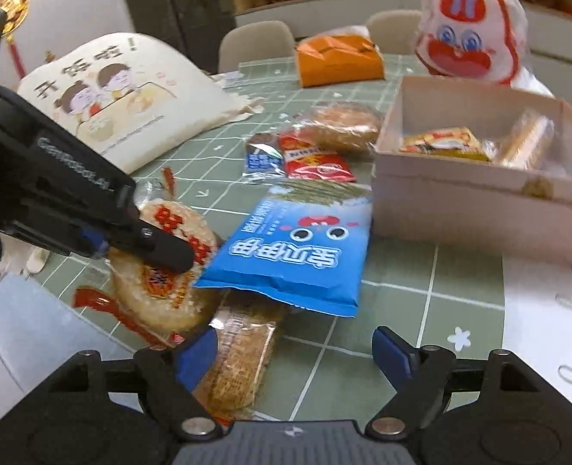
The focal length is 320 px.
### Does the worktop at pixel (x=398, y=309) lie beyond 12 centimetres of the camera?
yes

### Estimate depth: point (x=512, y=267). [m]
It's 0.175 metres away.

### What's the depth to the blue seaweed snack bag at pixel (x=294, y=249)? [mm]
Around 187 millimetres.

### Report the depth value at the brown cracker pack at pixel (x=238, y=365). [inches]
5.8 inches.

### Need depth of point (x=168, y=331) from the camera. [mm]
Its depth is about 168 millimetres.

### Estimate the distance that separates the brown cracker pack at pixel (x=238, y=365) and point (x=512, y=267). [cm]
Around 18.2 centimetres, point to point.

